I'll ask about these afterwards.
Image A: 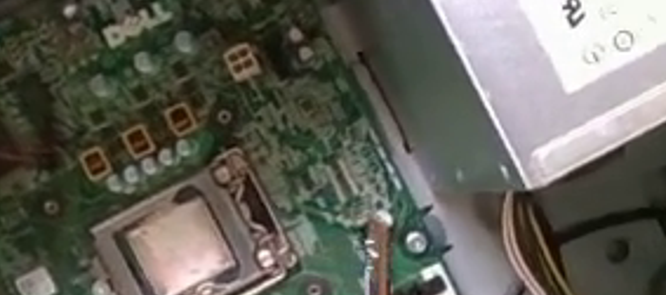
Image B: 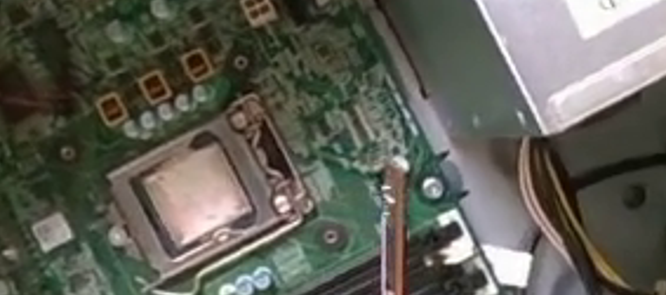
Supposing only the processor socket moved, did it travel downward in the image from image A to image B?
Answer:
no
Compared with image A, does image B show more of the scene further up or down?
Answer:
down
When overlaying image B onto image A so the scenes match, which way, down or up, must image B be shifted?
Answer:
down
